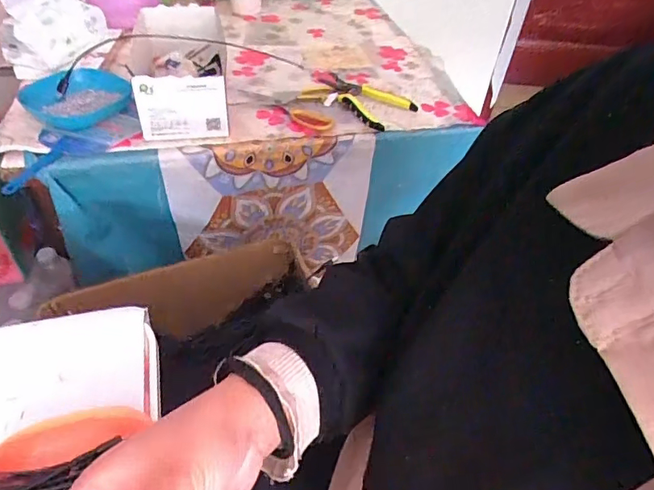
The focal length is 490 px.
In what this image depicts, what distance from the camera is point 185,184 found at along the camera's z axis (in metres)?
0.72

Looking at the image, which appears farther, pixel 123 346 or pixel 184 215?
pixel 184 215

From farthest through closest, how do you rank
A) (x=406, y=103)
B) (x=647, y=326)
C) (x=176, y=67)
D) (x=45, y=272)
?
(x=45, y=272), (x=406, y=103), (x=176, y=67), (x=647, y=326)

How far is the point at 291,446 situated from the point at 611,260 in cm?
21.2

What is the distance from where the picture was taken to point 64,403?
43.8 centimetres

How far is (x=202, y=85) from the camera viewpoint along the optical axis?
2.139ft

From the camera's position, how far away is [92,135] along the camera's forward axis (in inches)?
26.91

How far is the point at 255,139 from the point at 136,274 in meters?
0.31

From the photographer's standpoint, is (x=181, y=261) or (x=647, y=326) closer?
(x=647, y=326)

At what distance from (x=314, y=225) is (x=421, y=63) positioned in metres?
0.38

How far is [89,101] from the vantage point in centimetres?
73.2

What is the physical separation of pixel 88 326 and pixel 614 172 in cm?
47.7

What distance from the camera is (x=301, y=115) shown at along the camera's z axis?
750 millimetres

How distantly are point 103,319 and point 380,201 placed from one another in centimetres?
51.1

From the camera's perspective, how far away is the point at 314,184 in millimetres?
791

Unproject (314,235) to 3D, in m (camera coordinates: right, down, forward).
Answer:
(-0.022, -0.017, 0.882)

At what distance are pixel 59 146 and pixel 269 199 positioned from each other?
30.7cm

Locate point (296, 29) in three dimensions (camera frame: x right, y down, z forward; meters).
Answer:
(-0.063, -0.444, 1.003)

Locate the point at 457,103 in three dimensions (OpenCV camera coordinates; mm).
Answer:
(225, -244, 840)

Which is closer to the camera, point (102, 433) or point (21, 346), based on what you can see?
point (102, 433)

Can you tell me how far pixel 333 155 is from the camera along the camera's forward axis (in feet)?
2.47

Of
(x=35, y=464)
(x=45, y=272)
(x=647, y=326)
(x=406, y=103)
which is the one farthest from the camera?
(x=45, y=272)

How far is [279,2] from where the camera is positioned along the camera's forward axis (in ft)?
3.68
